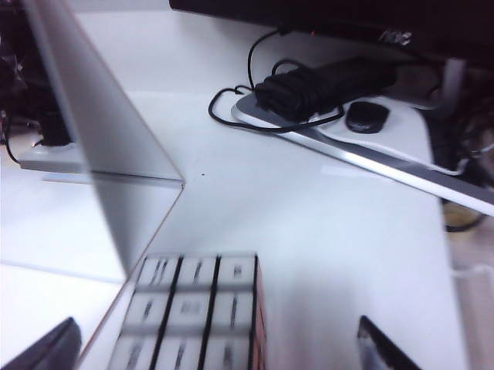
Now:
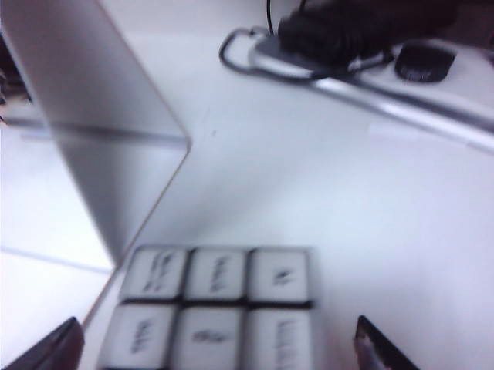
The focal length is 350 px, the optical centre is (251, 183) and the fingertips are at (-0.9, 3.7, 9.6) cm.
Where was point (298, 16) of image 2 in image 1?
[269, 80]
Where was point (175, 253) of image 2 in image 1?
[171, 260]
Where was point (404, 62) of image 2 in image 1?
[351, 117]
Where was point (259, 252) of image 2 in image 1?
[225, 257]
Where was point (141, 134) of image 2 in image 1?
[146, 176]
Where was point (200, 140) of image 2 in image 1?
[192, 179]
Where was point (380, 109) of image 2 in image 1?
[332, 154]
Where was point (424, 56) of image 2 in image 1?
[366, 112]
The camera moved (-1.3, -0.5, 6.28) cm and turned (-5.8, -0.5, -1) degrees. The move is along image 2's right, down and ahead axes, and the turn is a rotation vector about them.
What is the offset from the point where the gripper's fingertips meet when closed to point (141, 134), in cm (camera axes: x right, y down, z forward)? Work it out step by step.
Same point in image 1: (146, 176)
Lens distortion: small
Corrected for the turn = (146, 176) rotated by (5.8, 0.5, 1) degrees = (149, 139)
Disparity in x = 149 - 141 = 8 px, too small to triangulate
Estimated depth ≈ 24.1 cm
Right of the camera = (x - centre x) · depth / focal length = (141 - 251) · 24.1 / 350 = -7.6 cm
Down from the camera = (y - centre y) · depth / focal length = (134 - 183) · 24.1 / 350 = -3.4 cm
Offset = (right, down, depth) - fingertips = (-7.6, -3.4, 24.1) - (-0.9, 3.7, 9.6) = (-6.7, -7.1, 14.5) cm
Would closing now pinch that exact spot? no
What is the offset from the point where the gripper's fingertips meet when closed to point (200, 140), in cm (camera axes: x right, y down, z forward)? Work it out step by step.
Same point in image 1: (192, 179)
Lens distortion: small
Corrected for the turn = (192, 179) rotated by (5.8, 0.5, 1) degrees = (195, 142)
Disparity in x = 195 - 200 = -5 px, too small to triangulate
Estimated depth ≈ 24.2 cm
Right of the camera = (x - centre x) · depth / focal length = (200 - 251) · 24.2 / 350 = -3.5 cm
Down from the camera = (y - centre y) · depth / focal length = (140 - 183) · 24.2 / 350 = -3.0 cm
Offset = (right, down, depth) - fingertips = (-3.5, -3.0, 24.2) - (-0.9, 3.7, 9.6) = (-2.6, -6.7, 14.6) cm
Would closing now pinch that exact spot? no
